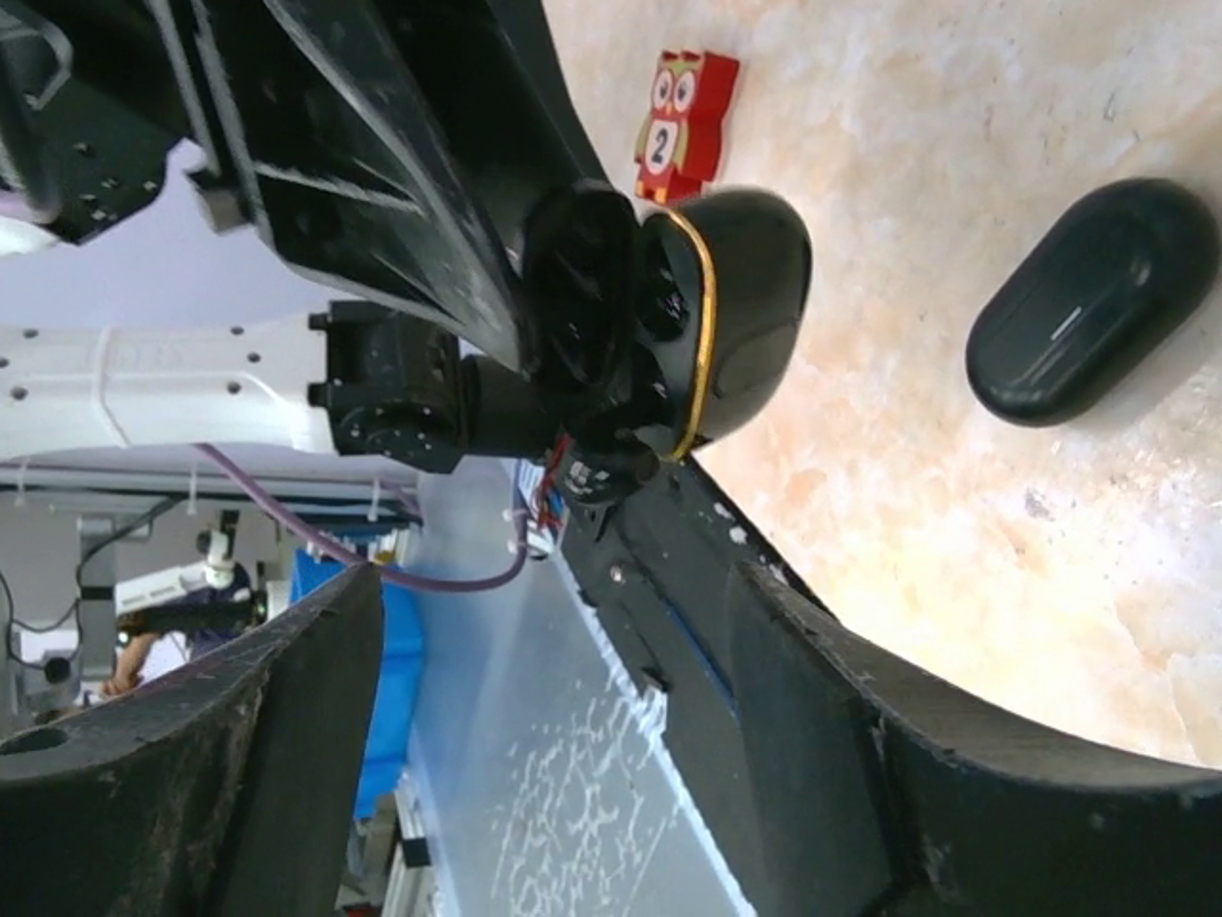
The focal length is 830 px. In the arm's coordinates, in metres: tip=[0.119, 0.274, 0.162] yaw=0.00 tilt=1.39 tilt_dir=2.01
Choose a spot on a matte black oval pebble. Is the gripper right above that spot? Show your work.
Matte black oval pebble: pixel (1114, 277)
Spot straight below the gripper: (1105, 600)
Gap right in the image ≈ 0.030 m
Gap up in the image ≈ 0.071 m
Image right, in the arm's axes = (cos(yaw), sin(yaw)) = (cos(0.00), sin(0.00)) = (1.000, 0.000)
Image up, in the arm's axes = (-sin(yaw), cos(yaw)) = (0.000, 1.000)
Move = gap right × image right + gap up × image up = 0.030 × (1.000, 0.000) + 0.071 × (0.000, 1.000) = (0.030, 0.071) m
Goal = tip + move = (0.119, 0.274) + (0.030, 0.071) = (0.149, 0.345) m
Distance to move = √(0.030² + 0.071²) = 0.077 m
Lined up (within 0.02 m)? 0.077 ≥ 0.02, so no
